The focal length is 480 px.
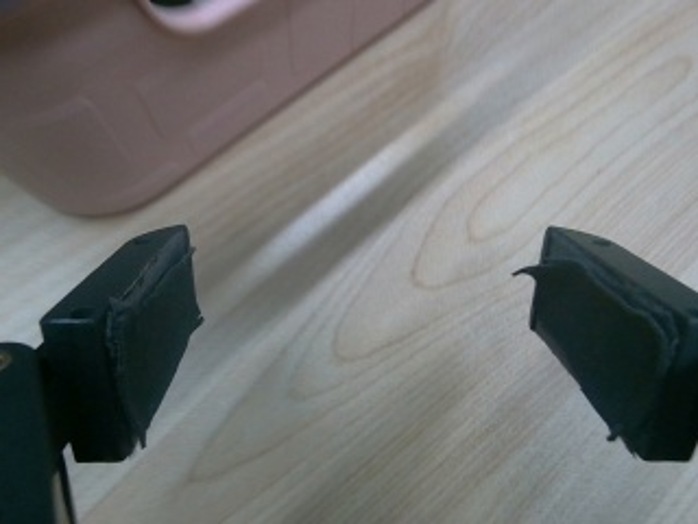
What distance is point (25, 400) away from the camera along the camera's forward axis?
0.194ft

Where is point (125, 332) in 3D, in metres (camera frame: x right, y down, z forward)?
(-0.034, 0.011, 0.070)

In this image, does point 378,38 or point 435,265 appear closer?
point 435,265

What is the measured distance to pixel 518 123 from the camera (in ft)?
0.511

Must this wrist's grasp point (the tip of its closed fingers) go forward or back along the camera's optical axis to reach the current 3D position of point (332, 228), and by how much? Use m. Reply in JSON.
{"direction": "forward", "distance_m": 0.029}

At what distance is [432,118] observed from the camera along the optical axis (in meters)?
0.156

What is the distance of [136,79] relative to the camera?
0.335ft

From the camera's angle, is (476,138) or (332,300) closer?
(332,300)

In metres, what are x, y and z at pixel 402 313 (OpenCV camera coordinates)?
(0.015, 0.014, 0.132)

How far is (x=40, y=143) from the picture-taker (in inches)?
4.01

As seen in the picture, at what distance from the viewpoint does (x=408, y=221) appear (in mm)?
142

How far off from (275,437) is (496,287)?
73 mm

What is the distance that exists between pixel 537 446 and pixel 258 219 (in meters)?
0.098

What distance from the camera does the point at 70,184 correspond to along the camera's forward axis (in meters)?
0.119

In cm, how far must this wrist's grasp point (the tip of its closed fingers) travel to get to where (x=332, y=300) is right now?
2.5

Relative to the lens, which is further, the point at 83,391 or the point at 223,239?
the point at 223,239

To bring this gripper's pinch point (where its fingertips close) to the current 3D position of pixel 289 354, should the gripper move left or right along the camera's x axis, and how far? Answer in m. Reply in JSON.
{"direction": "left", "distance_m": 0.022}

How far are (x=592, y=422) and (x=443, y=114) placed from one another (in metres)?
0.101

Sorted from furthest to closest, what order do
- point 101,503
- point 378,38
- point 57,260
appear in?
1. point 378,38
2. point 57,260
3. point 101,503

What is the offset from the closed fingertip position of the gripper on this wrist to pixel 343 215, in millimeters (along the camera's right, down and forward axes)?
(-7, -16, 31)

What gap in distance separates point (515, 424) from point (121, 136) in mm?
121

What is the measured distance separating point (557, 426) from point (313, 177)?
0.097 meters

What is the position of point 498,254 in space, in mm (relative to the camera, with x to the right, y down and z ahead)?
(43, -2, 139)

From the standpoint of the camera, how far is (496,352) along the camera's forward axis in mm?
129

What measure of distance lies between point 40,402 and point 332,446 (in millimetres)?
76

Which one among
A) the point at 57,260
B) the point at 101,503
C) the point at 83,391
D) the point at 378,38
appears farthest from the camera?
the point at 378,38

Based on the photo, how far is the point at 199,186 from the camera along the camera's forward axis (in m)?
0.146
